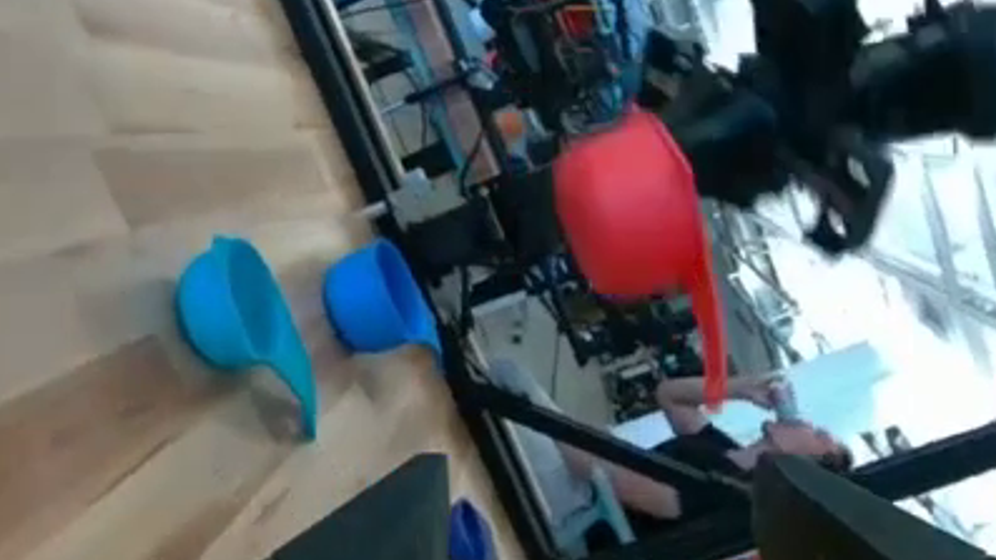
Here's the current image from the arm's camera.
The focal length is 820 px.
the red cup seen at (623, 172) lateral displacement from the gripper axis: Right: 1.0 inches
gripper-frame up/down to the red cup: Up: 0.3 inches
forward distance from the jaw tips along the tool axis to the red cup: 10.2 inches
